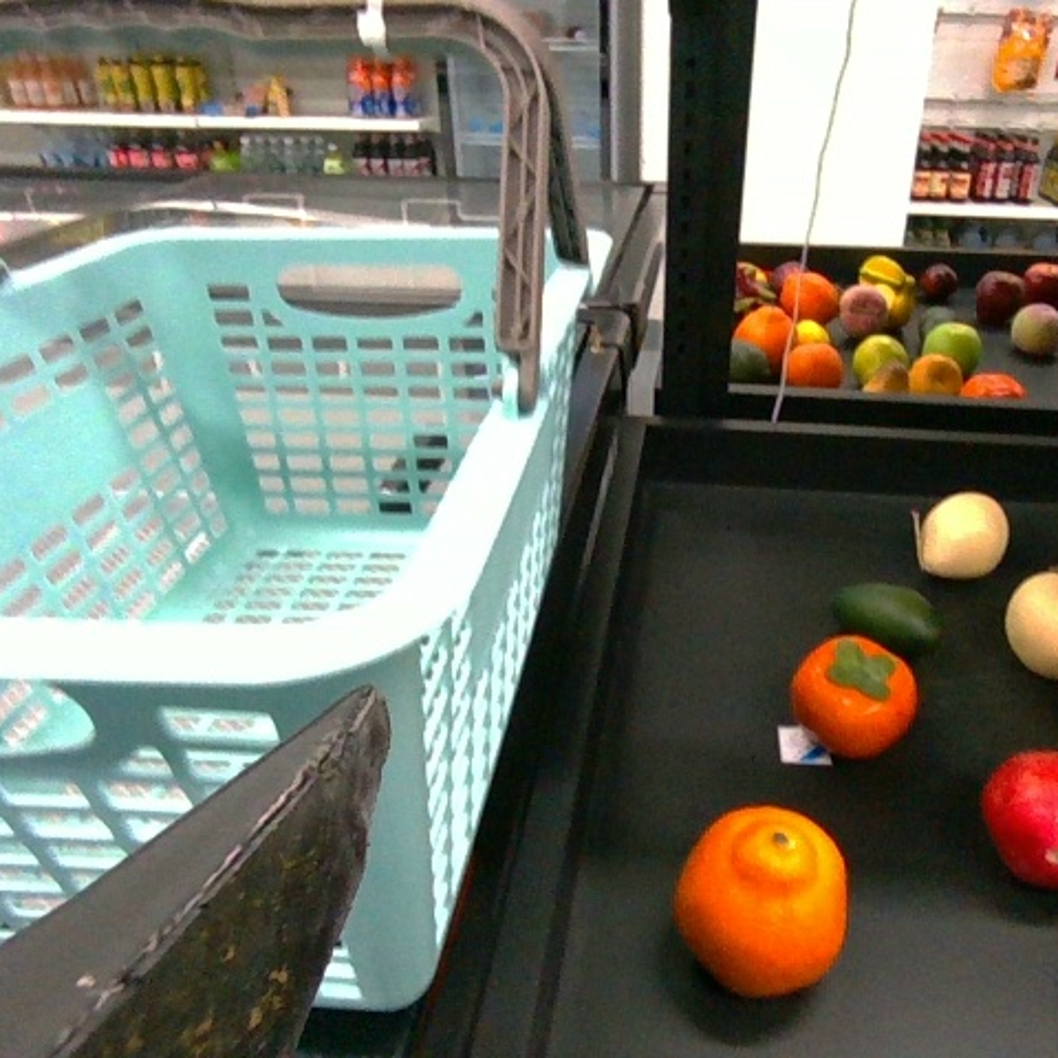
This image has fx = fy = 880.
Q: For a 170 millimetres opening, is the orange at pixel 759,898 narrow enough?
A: Yep
